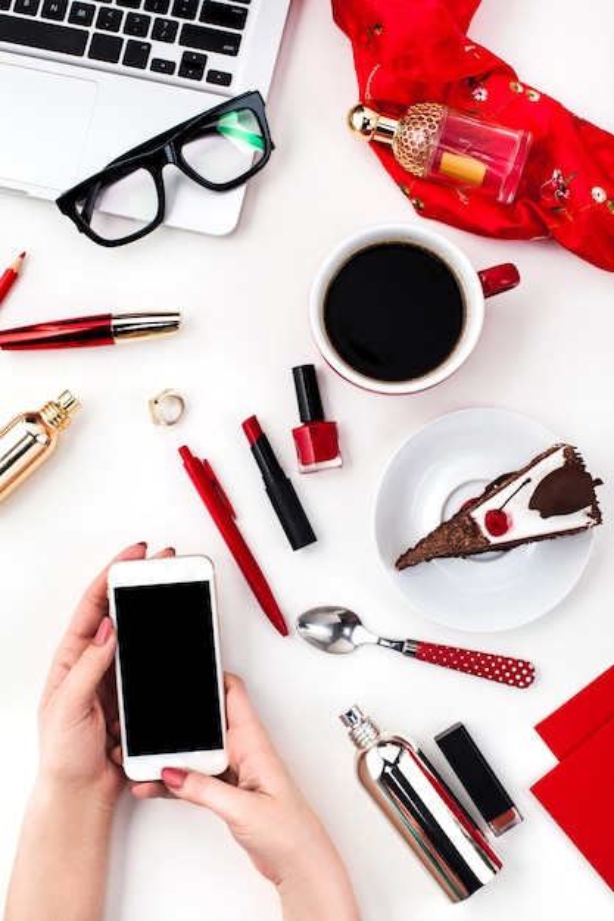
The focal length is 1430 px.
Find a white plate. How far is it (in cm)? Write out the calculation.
Position in the image: (440, 495)
Endpoints: (435, 421), (508, 627)
Span in pixels = √((508 - 435)² + (627 - 421)²) = 219 px
Physical span ≈ 13.8 cm
Depth = focal length × physical span / span in pixels = 1430 × 13.8 / 219 = 90.1 cm
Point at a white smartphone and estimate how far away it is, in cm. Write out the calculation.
Position in the image: (168, 665)
Endpoints: (159, 559), (177, 765)
Span in pixels = √((177 - 159)² + (765 - 559)²) = 207 px
Physical span ≈ 12.5 cm
Depth = focal length × physical span / span in pixels = 1430 × 12.5 / 207 = 86.4 cm
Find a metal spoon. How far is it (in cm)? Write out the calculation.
Position in the image: (355, 634)
Endpoints: (296, 620), (532, 676)
Span in pixels = √((532 - 296)² + (676 - 620)²) = 243 px
Physical span ≈ 15.3 cm
Depth = focal length × physical span / span in pixels = 1430 × 15.3 / 243 = 90.0 cm
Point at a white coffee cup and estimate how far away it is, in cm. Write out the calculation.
Position in the image: (401, 306)
Endpoints: (311, 330), (519, 277)
Span in pixels = √((519 - 311)² + (330 - 277)²) = 215 px
Physical span ≈ 12.9 cm
Depth = focal length × physical span / span in pixels = 1430 × 12.9 / 215 = 85.8 cm
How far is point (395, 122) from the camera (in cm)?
89.1
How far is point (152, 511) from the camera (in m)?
0.918
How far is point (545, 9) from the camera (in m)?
0.918
